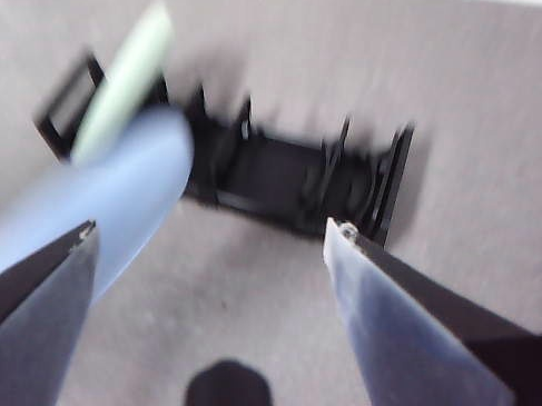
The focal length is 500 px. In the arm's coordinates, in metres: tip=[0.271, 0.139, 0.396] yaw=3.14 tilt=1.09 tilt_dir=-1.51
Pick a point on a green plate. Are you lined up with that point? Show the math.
Green plate: at (124, 82)
Spot straight below the gripper: below the image
Gap right in the image ≈ -0.119 m
Gap up in the image ≈ 0.295 m
Image right, in the arm's axes = (cos(yaw), sin(yaw)) = (cos(3.14), sin(3.14)) = (-1.000, 0.002)
Image up, in the arm's axes = (-sin(yaw), cos(yaw)) = (-0.002, -1.000)
Move = gap right × image right + gap up × image up = -0.119 × (-1.000, 0.002) + 0.295 × (-0.002, -1.000) = (0.118, -0.295) m
Target = tip + move = (0.271, 0.139) + (0.118, -0.295) = (0.389, -0.156) m
Length of the move = √(0.118² + (-0.295)²) = 0.318 m
Lined up (within 0.02 m)? 0.318 ≥ 0.02, so no
